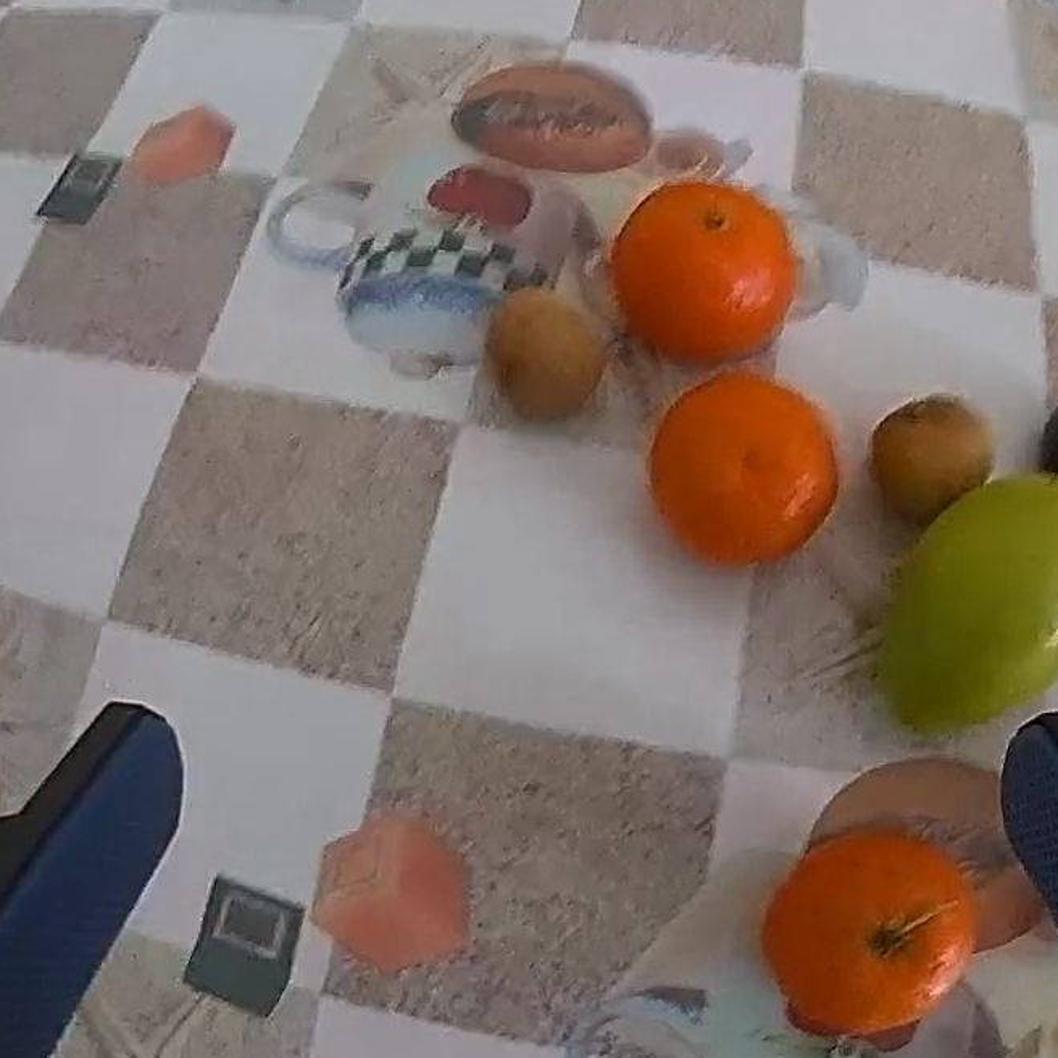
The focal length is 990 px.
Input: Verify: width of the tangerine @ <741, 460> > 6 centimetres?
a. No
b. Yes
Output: a
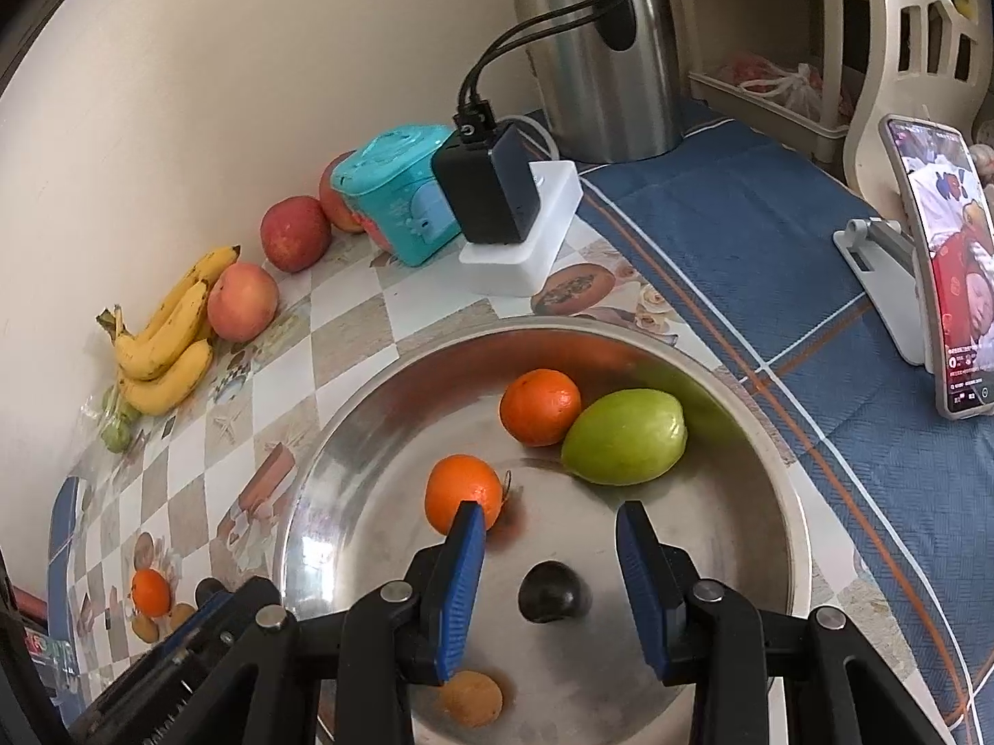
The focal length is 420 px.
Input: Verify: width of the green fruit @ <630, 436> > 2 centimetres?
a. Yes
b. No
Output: a
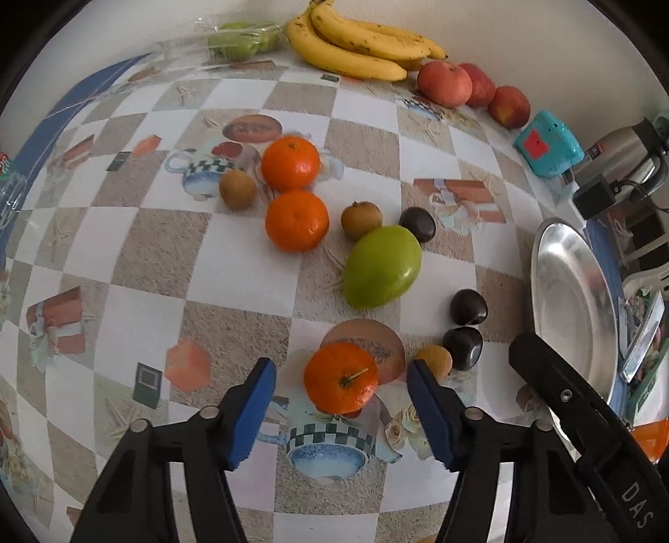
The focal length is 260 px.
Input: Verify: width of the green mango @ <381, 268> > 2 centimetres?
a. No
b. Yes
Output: b
